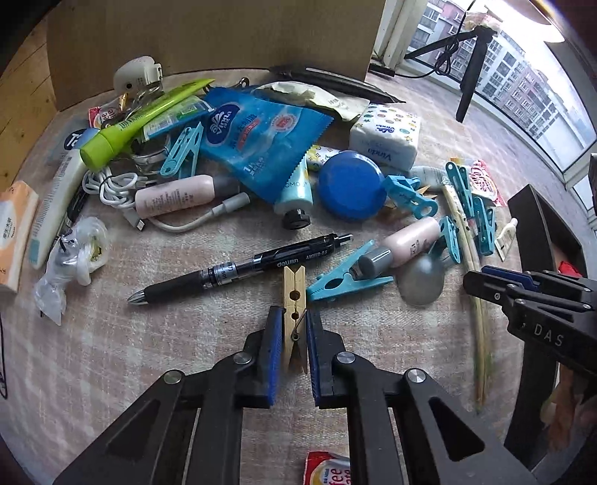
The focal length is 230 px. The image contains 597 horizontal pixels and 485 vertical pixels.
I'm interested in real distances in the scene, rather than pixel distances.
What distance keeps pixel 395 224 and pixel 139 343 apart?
19.4 cm

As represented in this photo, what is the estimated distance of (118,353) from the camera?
0.105 meters

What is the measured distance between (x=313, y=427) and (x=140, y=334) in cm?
11.9

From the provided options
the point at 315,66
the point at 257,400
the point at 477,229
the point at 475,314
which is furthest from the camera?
the point at 315,66

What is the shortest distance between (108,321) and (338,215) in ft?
0.567

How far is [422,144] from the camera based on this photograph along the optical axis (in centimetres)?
20.2

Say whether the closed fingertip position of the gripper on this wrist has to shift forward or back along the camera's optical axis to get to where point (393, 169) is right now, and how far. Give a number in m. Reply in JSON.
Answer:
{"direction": "forward", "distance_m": 0.029}

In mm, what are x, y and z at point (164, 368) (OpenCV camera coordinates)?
(-78, 69, 108)

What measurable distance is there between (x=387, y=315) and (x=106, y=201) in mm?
206

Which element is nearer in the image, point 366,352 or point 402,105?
point 366,352

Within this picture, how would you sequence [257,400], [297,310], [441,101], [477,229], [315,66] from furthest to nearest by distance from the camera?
[441,101] > [315,66] > [477,229] > [297,310] > [257,400]

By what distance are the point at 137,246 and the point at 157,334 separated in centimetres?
6.1

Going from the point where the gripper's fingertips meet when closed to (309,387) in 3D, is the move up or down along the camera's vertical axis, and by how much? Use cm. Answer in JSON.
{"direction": "down", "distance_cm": 4.2}

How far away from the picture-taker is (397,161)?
0.152m

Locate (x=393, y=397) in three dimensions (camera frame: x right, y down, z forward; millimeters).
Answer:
(33, 49, 61)

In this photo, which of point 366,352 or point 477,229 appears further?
point 477,229

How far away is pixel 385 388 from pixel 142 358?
133mm

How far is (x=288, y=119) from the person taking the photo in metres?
0.127

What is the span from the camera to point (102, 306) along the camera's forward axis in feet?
0.371

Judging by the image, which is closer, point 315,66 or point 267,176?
point 267,176

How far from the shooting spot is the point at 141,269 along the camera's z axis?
4.97 inches

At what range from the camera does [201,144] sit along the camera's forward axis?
0.147m

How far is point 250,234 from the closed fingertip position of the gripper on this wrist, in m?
0.056

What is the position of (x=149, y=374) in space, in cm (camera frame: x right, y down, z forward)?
(-8.9, 7.4, 10.5)

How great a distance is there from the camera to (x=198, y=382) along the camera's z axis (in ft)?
0.216

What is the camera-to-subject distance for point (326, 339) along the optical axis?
3.68 inches

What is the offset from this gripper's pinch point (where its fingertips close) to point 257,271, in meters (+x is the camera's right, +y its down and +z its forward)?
(-0.022, -0.024, 0.001)
